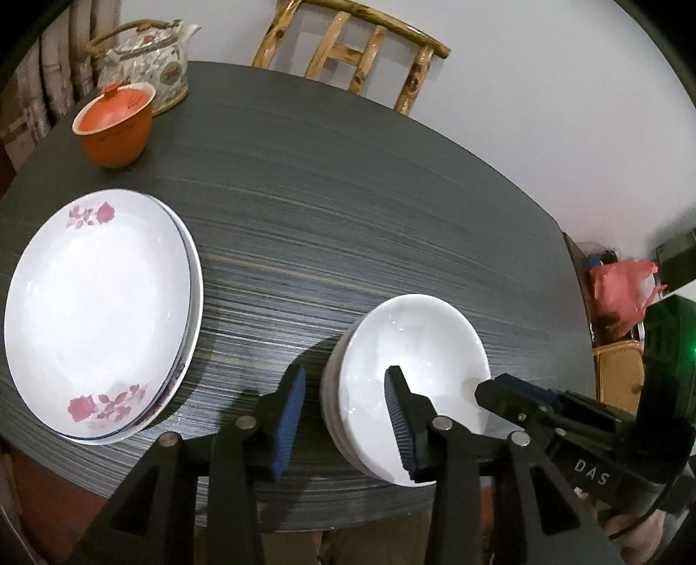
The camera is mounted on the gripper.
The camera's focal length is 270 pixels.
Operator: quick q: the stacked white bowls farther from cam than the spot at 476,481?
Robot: yes
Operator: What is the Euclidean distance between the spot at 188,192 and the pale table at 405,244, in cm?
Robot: I can't find the pale table in this picture.
